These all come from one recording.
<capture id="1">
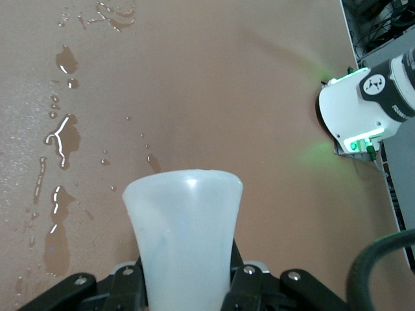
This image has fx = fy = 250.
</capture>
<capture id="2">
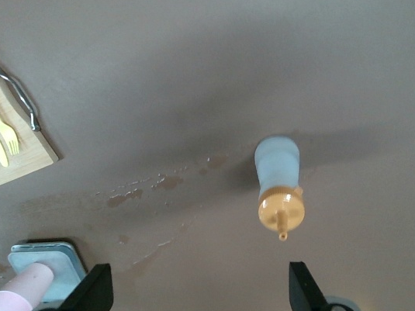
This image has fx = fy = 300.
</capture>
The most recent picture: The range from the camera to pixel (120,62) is forty-six centimetres.
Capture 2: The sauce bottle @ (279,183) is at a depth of thirty-six centimetres.
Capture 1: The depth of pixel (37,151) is twenty-six centimetres.
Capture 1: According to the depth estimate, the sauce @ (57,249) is twenty-four centimetres from the camera.
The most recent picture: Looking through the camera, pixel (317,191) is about fifty centimetres away.
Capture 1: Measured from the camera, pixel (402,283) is fifty-four centimetres away.
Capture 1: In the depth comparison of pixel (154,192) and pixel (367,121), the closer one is pixel (154,192).
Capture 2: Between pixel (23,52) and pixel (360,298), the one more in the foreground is pixel (23,52).
